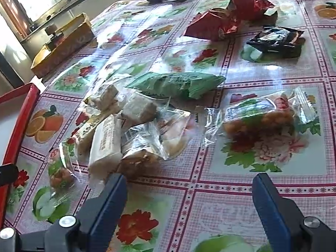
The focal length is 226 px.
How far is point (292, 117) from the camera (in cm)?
18.1
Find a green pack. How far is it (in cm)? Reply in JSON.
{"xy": [180, 85], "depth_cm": 25.1}
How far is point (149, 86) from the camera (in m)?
0.29
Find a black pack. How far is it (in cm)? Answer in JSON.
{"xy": [277, 40], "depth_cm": 25.2}
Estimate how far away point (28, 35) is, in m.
1.69
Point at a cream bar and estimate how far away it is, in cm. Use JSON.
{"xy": [105, 140], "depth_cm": 20.6}
